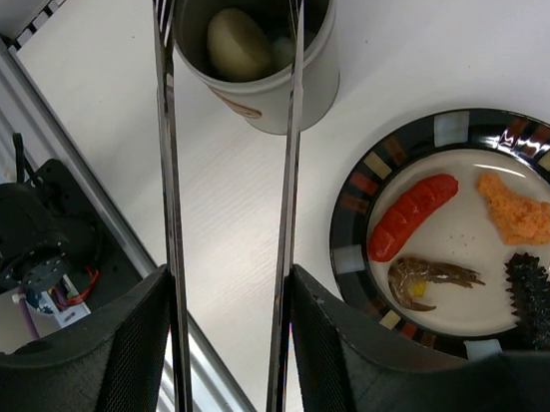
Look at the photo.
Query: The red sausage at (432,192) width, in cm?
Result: 2.7cm
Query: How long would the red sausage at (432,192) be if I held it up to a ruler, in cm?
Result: 9.2cm
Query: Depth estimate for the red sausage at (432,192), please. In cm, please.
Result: 32.1cm
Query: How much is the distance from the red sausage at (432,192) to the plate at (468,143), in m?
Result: 0.055m
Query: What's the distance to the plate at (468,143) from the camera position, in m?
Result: 0.328m
